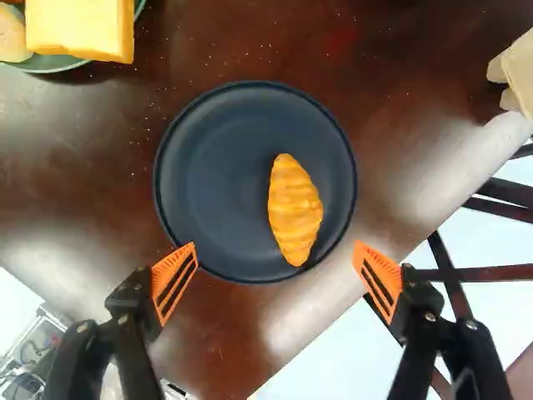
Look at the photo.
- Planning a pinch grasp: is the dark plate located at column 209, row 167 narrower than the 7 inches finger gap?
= no
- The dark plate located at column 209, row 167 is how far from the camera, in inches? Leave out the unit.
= 10.0
